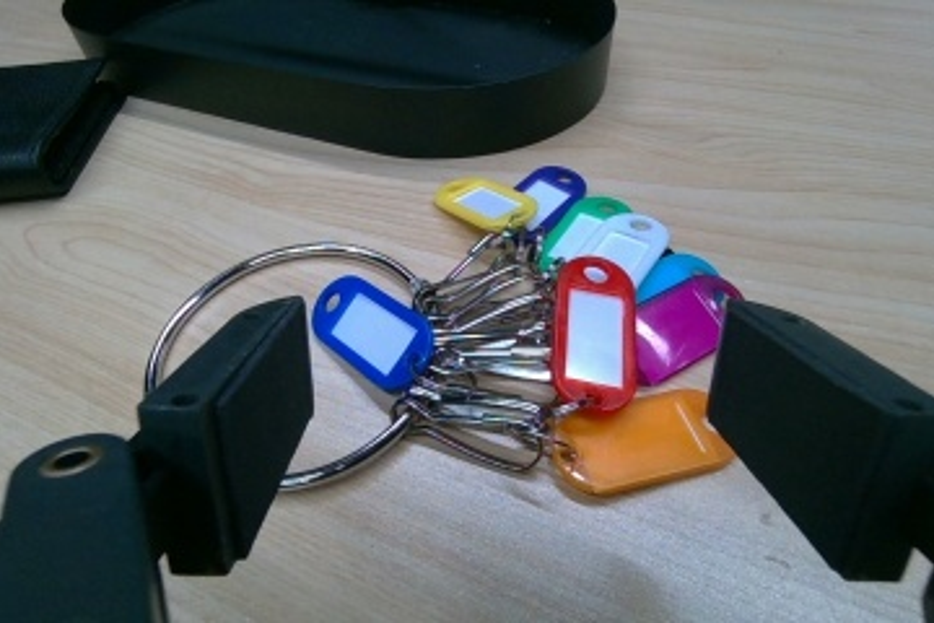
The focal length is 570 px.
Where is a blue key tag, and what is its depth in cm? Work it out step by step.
Position in the image: (377, 333)
Edge pixels: (347, 362), (396, 302)
Apparent size = √((396 − 347)² + (362 − 302)²) = 77 px
Physical size ≈ 2.1 cm
Distance from the camera = focal length × physical size ÷ apparent size = 570 × 2.1 ÷ 77 = 15.5 cm
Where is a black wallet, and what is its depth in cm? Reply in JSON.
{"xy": [11, 123], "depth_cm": 22.6}
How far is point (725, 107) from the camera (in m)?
0.25
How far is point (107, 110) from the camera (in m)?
0.26
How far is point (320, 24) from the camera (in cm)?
32.5
